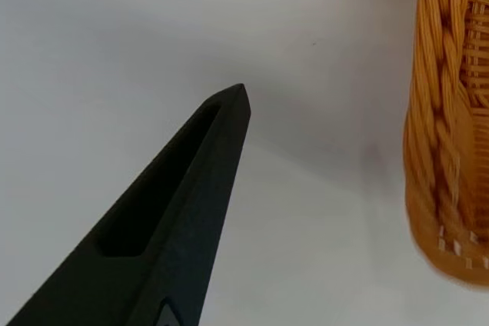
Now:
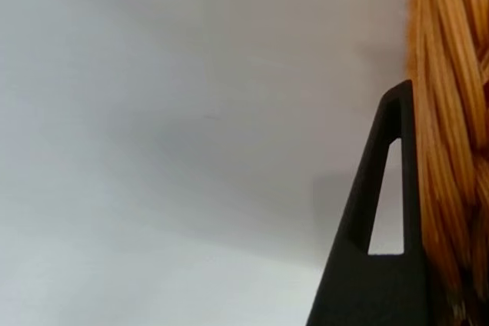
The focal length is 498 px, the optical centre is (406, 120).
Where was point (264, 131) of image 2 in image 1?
[348, 72]
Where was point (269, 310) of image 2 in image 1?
[343, 245]
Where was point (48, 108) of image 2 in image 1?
[204, 37]
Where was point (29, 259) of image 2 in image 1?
hidden
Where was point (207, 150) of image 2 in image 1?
[306, 83]
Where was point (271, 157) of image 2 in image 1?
[352, 94]
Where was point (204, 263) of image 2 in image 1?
[295, 186]
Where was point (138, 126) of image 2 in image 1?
[259, 57]
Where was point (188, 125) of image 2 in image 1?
[294, 60]
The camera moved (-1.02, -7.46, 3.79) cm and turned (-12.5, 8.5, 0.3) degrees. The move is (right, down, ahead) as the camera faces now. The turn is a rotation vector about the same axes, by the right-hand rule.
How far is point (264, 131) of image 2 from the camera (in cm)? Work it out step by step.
Same point in image 1: (348, 72)
Lens distortion: small
Without the rotation = (348, 72) rotated by (12.5, -8.5, -0.3) degrees = (266, -45)
Disparity in y = -45 - 131 = -176 px
Pixels from centre = -45 - 120 = -165 px
Depth = (focal length * move down - pixels from centre * move ahead) / disparity = (498 * (-7.46) - (-165) * 3.79) / (-176) = (-3715.08 - (-625.35)) / (-176) = -3089.73 / (-176) = 17.6 cm
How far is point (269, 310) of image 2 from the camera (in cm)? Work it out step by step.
Same point in image 1: (343, 245)
Lens distortion: small
Without the rotation = (343, 245) rotated by (12.5, -8.5, -0.3) degrees = (269, 136)
Disparity in y = 136 - 310 = -174 px
Pixels from centre = 136 - 120 = 16 px
Depth = (focal length * move down - pixels from centre * move ahead) / disparity = (498 * (-7.46) - 16 * 3.79) / (-174) = (-3715.08 - 60.64) / (-174) = -3775.72 / (-174) = 21.7 cm
